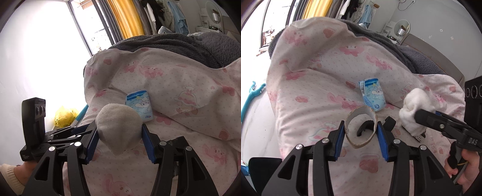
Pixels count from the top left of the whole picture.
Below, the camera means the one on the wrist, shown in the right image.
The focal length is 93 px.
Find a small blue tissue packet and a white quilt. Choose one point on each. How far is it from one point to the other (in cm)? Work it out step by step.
Small blue tissue packet: at (372, 96), depth ≈ 20.7 cm
White quilt: at (316, 78), depth ≈ 21.0 cm
Gap across the image ≈ 14.4 cm
Depth gap = 21.0 - 20.7 = 0.3 cm
Straight-line distance = sqrt(gap across the image^2 + depth gap^2) = sqrt(14.4^2 + 0.3^2) = 14.4 cm
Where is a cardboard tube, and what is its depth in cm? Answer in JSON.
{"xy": [361, 128], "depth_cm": 13.9}
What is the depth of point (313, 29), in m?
0.15
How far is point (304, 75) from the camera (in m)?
0.20
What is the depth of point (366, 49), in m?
0.24
